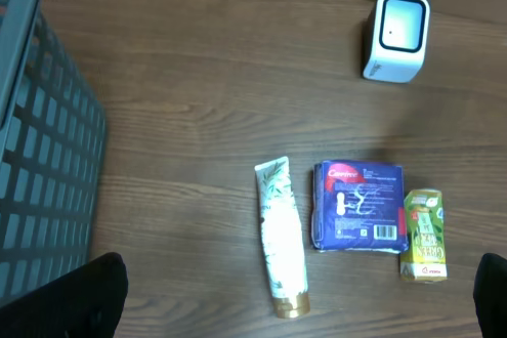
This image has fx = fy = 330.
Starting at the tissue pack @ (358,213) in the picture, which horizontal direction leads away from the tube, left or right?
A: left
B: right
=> B: right
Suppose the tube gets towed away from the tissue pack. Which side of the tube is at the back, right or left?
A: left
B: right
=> B: right
